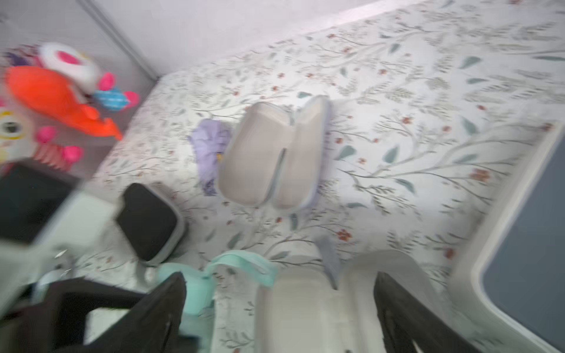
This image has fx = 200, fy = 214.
Sideways distance, fingertips to the open sleeve @ [315, 305] in mm? A rough figure will do. Digits only. Count right as positive. Answer: 38
How much up or down, in end-effector terms, separates the jaws' aim from the open sleeve @ [315, 305] in mm? A rough figure will do. Digits only. Use signs: + is down. Answer: 131
